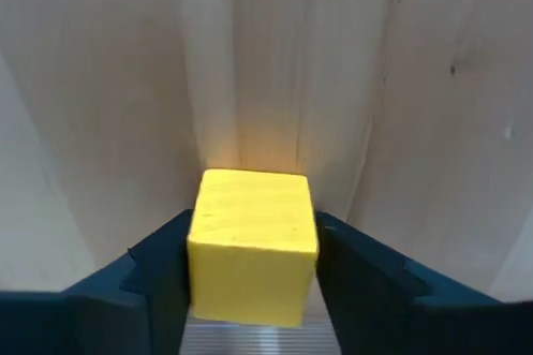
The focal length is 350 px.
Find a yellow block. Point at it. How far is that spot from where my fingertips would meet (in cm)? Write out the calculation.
Where the fingertips would meet: pixel (257, 225), depth ~ 11.0 cm
Yellow block: pixel (251, 242), depth ~ 7.5 cm
Ahead = object depth - fingertip depth = 7.5 - 11.0 = -3.5 cm
Right of the fingertips ~ -0.4 cm
Down from the fingertips ~ -0.2 cm
Distance = sqrt(ahead**2 + right**2 + down**2) = sqrt((-3.5)**2 + (-0.4)**2 + (-0.2)**2) = 3.5 cm
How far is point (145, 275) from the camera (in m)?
0.064
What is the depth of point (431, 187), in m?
0.096
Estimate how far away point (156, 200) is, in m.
0.107
